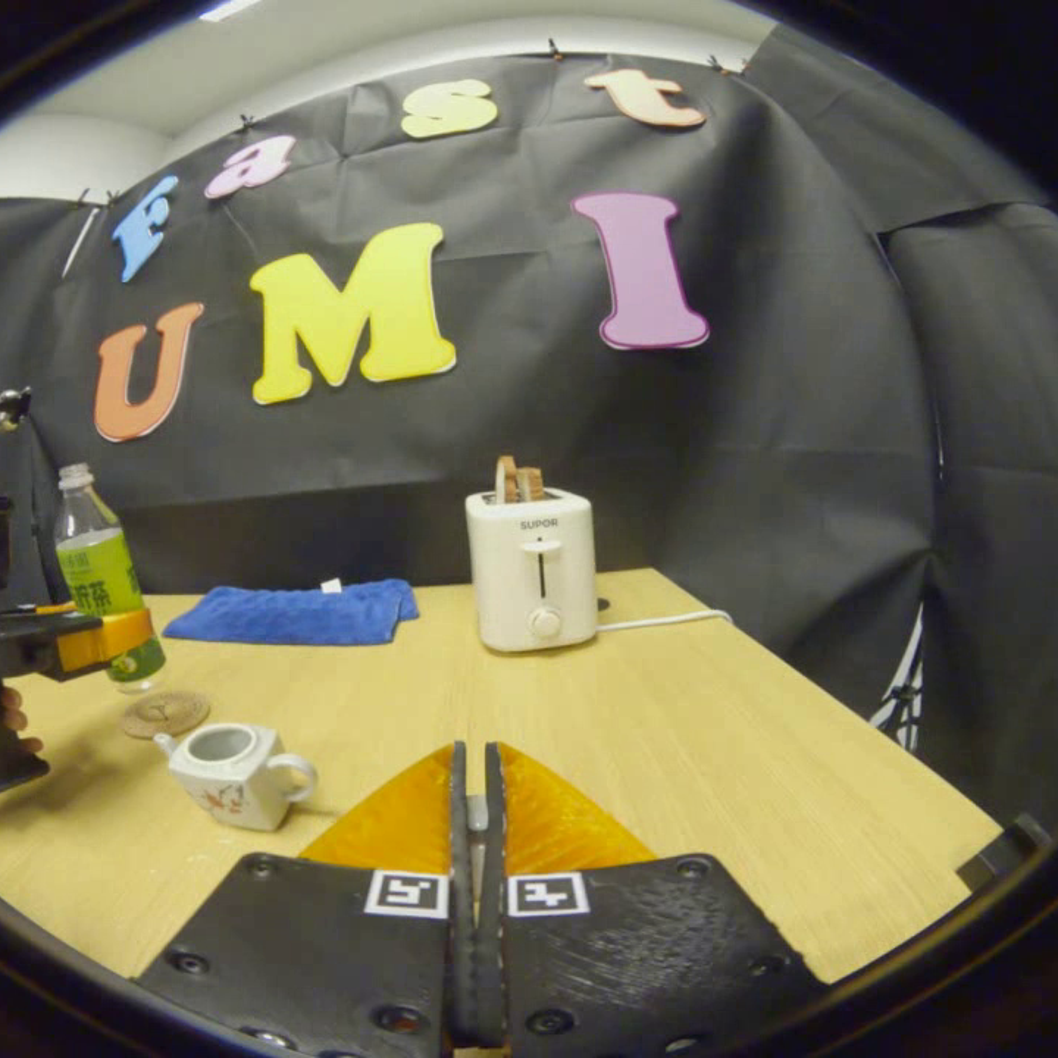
**Question:** If a push sent the bottle @ (103, 581) sliding away from the white toaster, which direction would it head from the camera's viewpoint, right or left?
**Answer:** left

**Question:** Someone meant to say 'the left one' of the bottle @ (103, 581) and the white toaster, as the camera sees them, but said 'the right one' by mistake. Which did they intend, the white toaster or the bottle @ (103, 581)?
**Answer:** the bottle

**Question:** Gust hitting the blue cloth @ (294, 613) on its centre-facing side: would it move left or right in the photo?
**Answer:** left

**Question:** If this image were split down the middle into two tiles, which tile would lack the part of the blue cloth @ (294, 613), left or right?
**Answer:** right

**Question:** If a sonar at the camera pinged, whose echo would come back first, the bottle @ (103, 581) or the white toaster?
**Answer:** the bottle

